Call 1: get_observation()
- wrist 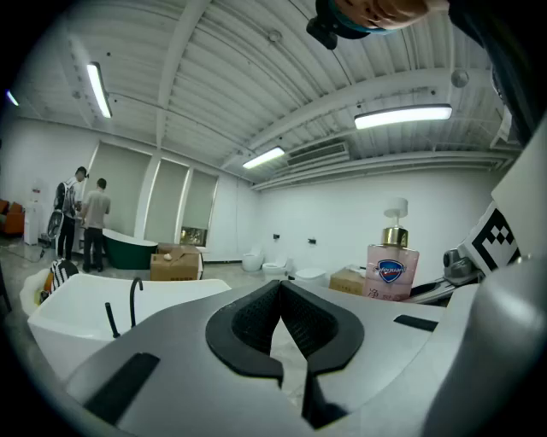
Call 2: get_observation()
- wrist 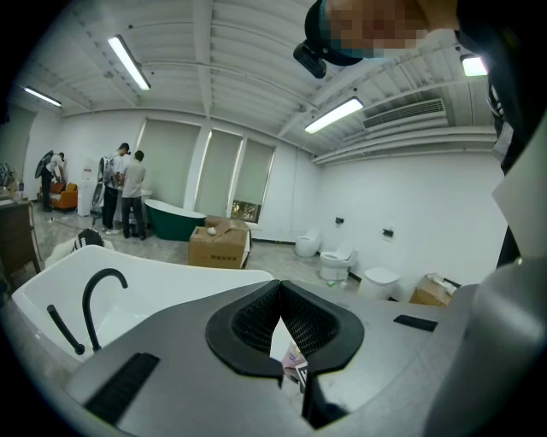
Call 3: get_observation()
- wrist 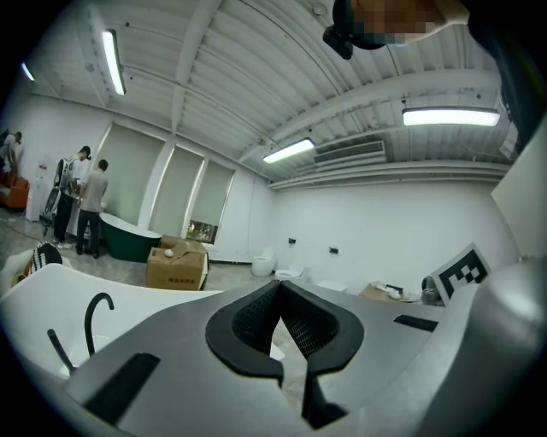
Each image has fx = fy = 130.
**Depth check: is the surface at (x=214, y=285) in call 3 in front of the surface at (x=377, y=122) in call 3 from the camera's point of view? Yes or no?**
no

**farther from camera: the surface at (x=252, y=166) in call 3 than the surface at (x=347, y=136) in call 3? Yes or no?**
yes

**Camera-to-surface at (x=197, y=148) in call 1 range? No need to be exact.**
The depth is 2.6 meters.

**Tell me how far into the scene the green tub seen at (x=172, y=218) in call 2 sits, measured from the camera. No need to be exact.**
Estimated at 1.8 meters.

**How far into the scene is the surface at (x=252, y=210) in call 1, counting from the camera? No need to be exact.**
4.1 meters, roughly.

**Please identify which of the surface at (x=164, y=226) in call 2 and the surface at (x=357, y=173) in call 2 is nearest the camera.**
Should be the surface at (x=164, y=226) in call 2.

